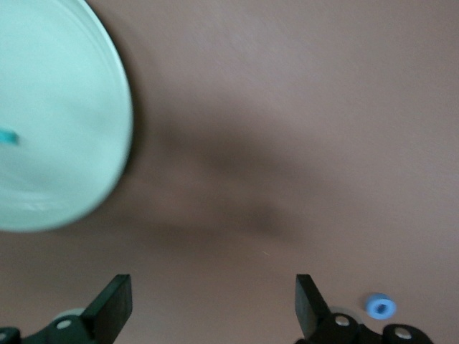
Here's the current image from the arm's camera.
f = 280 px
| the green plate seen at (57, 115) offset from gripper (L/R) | 0.13 meters left. |
